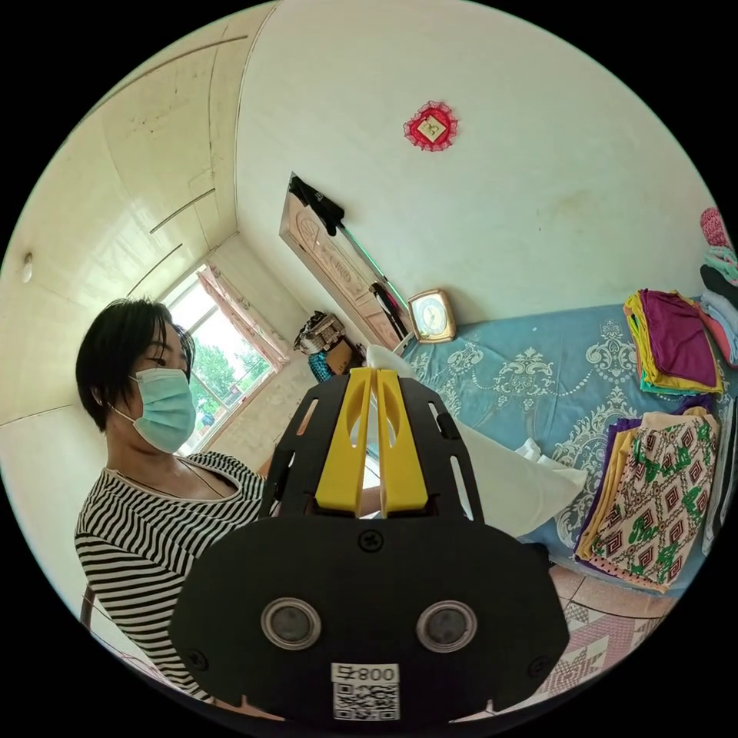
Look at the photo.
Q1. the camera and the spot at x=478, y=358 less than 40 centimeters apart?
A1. No

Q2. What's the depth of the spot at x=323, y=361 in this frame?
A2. Approximately 288 centimeters

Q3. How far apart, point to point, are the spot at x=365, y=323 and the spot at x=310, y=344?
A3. Approximately 78 centimeters

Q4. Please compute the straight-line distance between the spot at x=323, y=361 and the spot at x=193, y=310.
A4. Approximately 252 centimeters

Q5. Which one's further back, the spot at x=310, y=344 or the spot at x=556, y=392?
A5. The spot at x=310, y=344

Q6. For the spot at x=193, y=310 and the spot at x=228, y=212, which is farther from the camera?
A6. The spot at x=193, y=310

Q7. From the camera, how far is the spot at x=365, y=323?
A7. Approximately 258 centimeters

